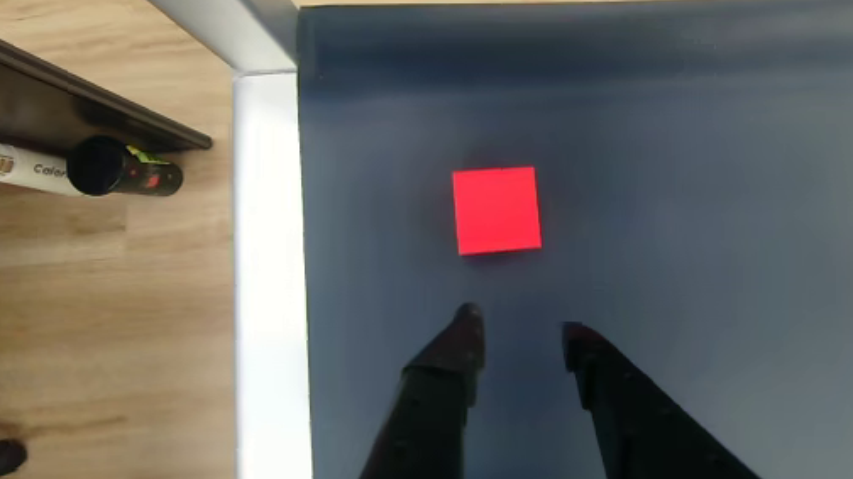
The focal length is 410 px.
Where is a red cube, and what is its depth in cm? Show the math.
Location: (496, 210)
Endpoints: (493, 167), (500, 250)
Size in pixels = sqrt((500 - 493)^2 + (250 - 167)^2) = 83 px
Physical size: about 3.0 cm
Distance from the camera = focal length * physical size / size in pixels = 410 * 3.0 / 83 = 14.8 cm
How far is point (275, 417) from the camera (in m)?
0.17
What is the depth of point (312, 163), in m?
0.18
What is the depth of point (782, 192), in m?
0.19
